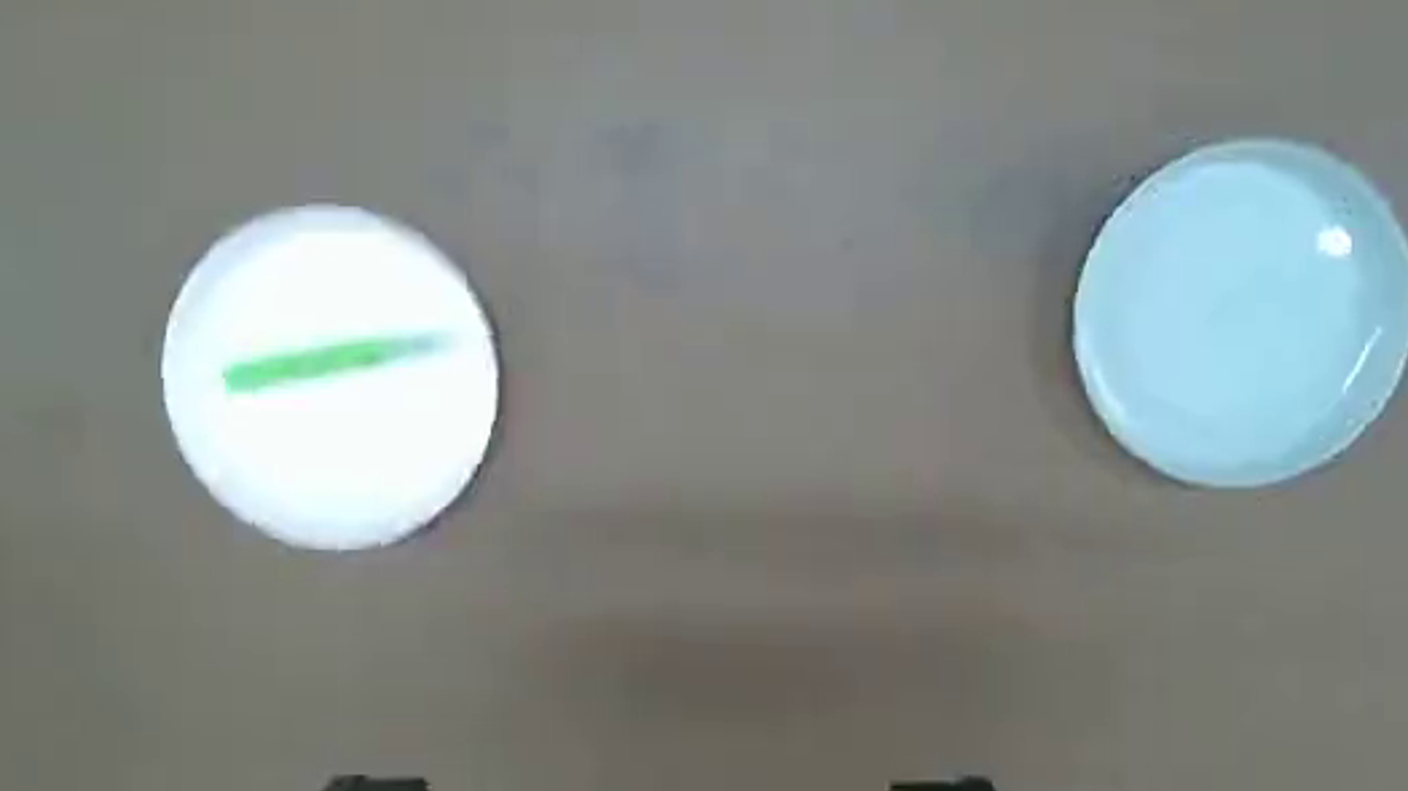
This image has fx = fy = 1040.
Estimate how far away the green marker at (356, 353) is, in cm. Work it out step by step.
True size ≈ 12.9 cm
Edge pixels: (226, 380), (447, 335)
Apparent size = sqrt((447 - 226)^2 + (380 - 335)^2) = 226 px
Depth = focal length * true size / apparent size = 1040 * 12.9 / 226 = 59.4 cm
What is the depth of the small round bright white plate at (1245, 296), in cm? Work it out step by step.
True size ≈ 18.6 cm
Edge pixels: (1119, 441), (1371, 188)
Apparent size = sqrt((1371 - 1119)^2 + (441 - 188)^2) = 357 px
Depth = focal length * true size / apparent size = 1040 * 18.6 / 357 = 54.2 cm
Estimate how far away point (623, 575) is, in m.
0.60
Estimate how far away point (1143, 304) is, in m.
0.56
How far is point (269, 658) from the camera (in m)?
0.61
